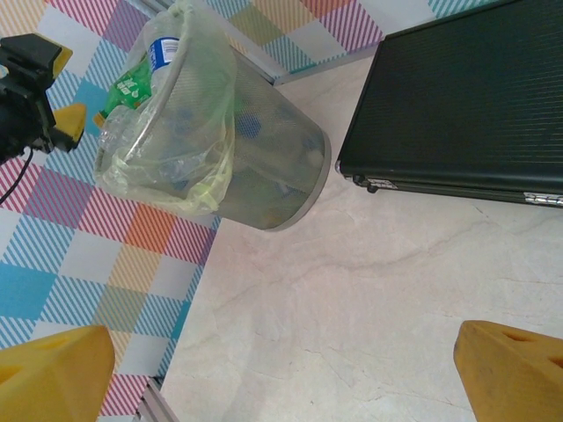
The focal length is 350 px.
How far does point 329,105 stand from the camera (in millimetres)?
612

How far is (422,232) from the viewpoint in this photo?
40.1 cm

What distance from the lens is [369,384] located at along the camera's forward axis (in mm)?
385

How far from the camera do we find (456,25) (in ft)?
1.26

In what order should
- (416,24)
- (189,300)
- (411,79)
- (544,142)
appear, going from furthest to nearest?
(189,300)
(416,24)
(411,79)
(544,142)

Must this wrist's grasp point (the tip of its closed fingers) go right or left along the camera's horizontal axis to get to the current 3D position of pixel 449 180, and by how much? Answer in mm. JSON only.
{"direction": "right", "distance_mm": 165}

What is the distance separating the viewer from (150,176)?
395 millimetres

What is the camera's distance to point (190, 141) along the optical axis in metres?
0.40

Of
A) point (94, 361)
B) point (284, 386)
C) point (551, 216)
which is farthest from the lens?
point (284, 386)

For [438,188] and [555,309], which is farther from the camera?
[438,188]

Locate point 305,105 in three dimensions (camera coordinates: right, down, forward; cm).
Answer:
(5.5, -20.7, 66.8)

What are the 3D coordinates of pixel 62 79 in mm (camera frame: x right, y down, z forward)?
(-379, -234, 604)

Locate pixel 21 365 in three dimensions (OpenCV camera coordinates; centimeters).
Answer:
(-5.2, 3.1, 6.9)

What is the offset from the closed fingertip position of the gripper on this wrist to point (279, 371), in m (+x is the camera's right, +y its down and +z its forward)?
(0.001, 0.191, 0.396)

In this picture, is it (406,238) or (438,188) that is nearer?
(438,188)

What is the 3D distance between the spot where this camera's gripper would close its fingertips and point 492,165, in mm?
294

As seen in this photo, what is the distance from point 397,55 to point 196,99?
0.26 meters

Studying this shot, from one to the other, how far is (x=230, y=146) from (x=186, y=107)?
7.2cm

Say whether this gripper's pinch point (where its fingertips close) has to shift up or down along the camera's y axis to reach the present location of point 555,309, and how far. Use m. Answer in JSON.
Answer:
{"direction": "down", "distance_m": 0.047}

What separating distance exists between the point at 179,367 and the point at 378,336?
0.45 metres

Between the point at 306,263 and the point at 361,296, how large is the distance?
0.11 metres

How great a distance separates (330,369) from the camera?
42.9cm

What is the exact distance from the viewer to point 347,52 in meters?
0.64

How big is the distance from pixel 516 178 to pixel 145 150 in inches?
14.16

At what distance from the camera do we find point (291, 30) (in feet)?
2.12

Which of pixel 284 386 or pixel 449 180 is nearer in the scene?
pixel 449 180

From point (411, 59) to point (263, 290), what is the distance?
39.8 cm
